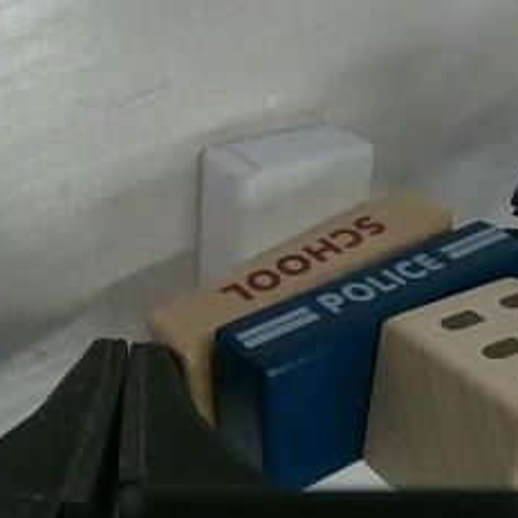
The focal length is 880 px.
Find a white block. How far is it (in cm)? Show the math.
Position in the image: (272, 185)
Edges: (200, 222), (356, 137)
Size in pixels = sqrt((356 - 200)^2 + (222 - 137)^2) = 178 px
Actual size: about 3.5 cm
Distance from the camera = focal length * actual size / size in pixels = 880 * 3.5 / 178 = 17.3 cm
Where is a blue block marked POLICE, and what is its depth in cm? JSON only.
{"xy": [297, 362], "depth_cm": 13.7}
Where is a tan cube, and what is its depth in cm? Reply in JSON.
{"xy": [501, 386], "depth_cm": 12.8}
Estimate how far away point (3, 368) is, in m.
0.17
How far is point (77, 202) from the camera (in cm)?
16.3
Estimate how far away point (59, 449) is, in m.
0.09
